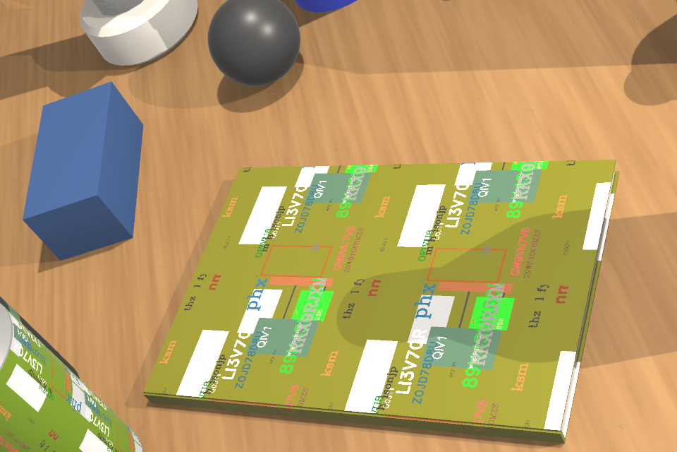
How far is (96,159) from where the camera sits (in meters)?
0.662

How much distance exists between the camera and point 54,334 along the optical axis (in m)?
0.644

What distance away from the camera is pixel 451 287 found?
54.5cm

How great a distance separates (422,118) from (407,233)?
0.297 ft

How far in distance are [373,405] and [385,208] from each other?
11.7 centimetres

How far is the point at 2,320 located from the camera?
18.96 inches

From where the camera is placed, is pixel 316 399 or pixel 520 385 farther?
pixel 316 399

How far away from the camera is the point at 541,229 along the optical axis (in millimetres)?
546

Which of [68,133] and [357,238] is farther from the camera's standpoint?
[68,133]

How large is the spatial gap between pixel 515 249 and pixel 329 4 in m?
0.257

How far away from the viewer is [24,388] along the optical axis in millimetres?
480

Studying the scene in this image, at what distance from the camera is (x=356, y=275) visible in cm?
57.2

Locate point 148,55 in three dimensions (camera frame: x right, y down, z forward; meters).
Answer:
(-0.128, -0.115, 0.768)

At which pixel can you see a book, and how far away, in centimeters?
(396, 296), 55.4 centimeters

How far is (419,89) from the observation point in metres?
0.655

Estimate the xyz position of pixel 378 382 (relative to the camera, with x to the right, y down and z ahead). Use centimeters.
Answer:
(1.8, 7.2, 52.7)

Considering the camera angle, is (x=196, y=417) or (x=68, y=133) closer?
(x=196, y=417)

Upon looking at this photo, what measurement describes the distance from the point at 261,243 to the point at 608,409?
21.4 cm
